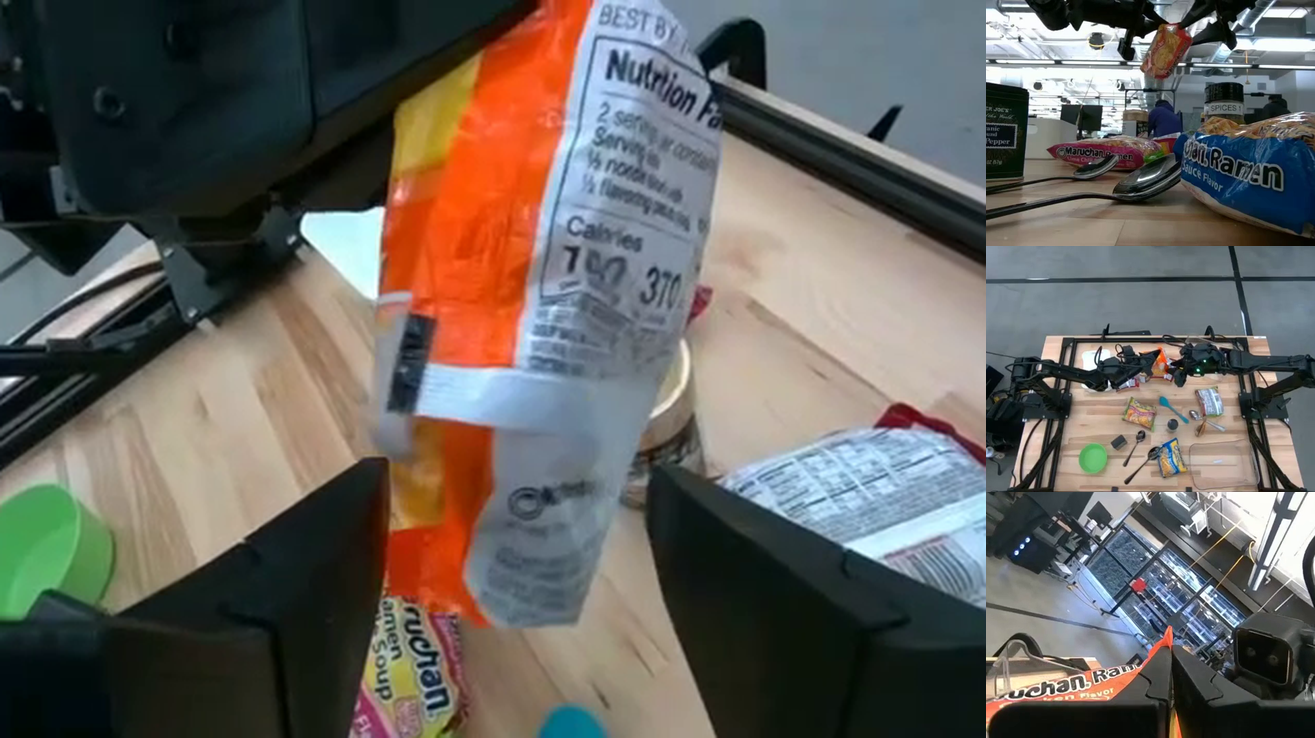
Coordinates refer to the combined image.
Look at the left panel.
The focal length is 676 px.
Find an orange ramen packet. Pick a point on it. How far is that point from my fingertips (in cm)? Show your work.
Where the fingertips would meet: pixel (525, 491), depth ≈ 10.9 cm
Orange ramen packet: pixel (532, 311), depth ≈ 9.3 cm
Forward = object depth − fingertip depth = 9.3 − 10.9 = -1.6 cm
Right of the fingertips ≈ 0.0 cm
Down from the fingertips ≈ -2.8 cm
Distance = √(forward² + right² + down²) = √((-1.6)² + 0.0² + (-2.8)²) = 3.2 cm
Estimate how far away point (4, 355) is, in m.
0.548
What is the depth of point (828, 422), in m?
0.358
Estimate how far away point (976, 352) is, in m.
0.349
